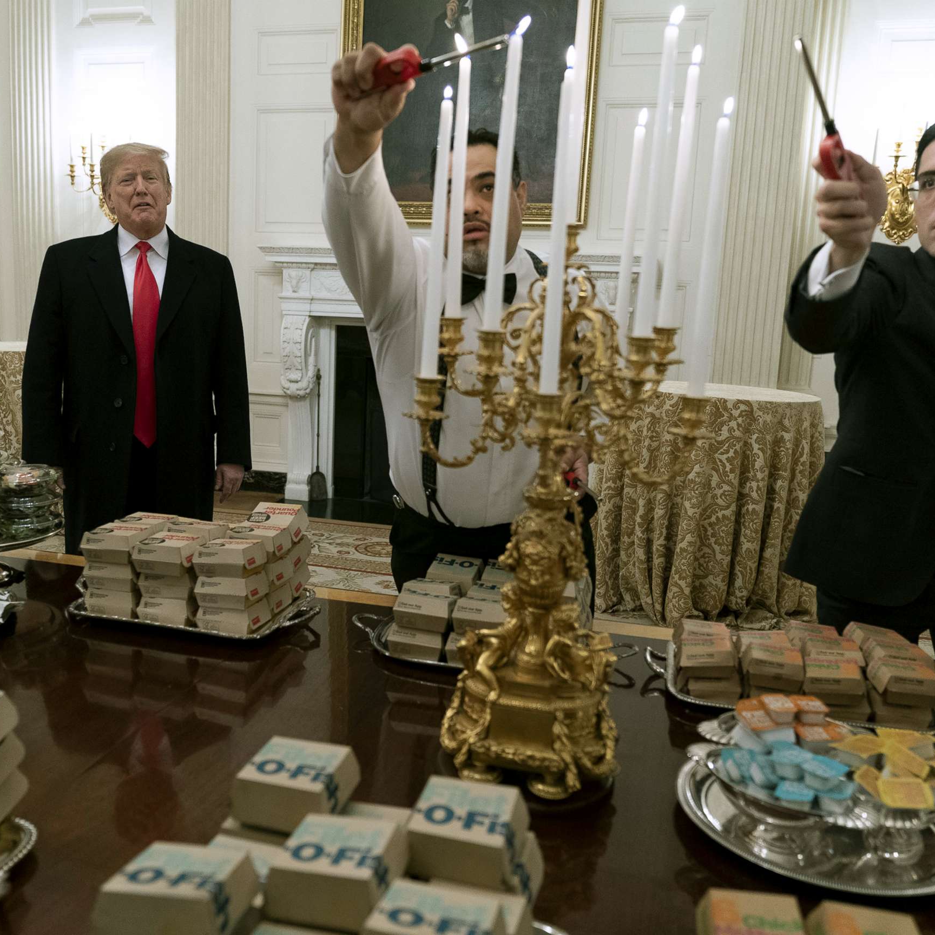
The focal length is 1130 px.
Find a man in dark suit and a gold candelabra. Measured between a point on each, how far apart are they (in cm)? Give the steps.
Man in dark suit: pixel (934, 402), depth ~ 173.1 cm
Gold candelabra: pixel (547, 635), depth ~ 118.8 cm
Difference across the image ~ 72.3 cm
Depth difference = 173.1 - 118.8 = 54.3 cm
Straight-line distance = sqrt(difference across the image**2 + depth difference**2) = sqrt(72.3**2 + 54.3**2) = 90.4 cm
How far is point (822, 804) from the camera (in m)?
1.046
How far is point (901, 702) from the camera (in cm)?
134.5
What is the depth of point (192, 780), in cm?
119.2
